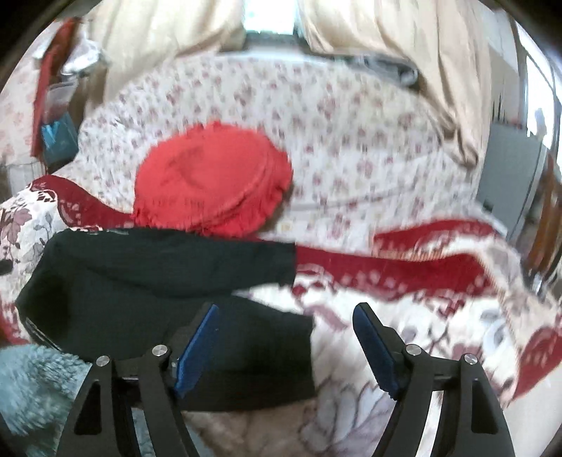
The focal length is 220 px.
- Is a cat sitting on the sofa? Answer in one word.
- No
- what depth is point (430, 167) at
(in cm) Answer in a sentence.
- From where the picture was taken, point (430, 167) is about 57.1 centimeters away.
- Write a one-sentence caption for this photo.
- A gripper faces a floral sofa with black pants and a red frilled cushion on it.
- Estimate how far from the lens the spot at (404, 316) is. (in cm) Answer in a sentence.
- In camera coordinates, the spot at (404, 316) has a depth of 29.3 centimeters.
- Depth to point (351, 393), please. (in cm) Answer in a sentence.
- Point (351, 393) sits 20.2 centimeters from the camera.
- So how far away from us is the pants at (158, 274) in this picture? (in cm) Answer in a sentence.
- From the lens, the pants at (158, 274) are about 28.8 centimeters away.
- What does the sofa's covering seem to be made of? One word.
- Fabric
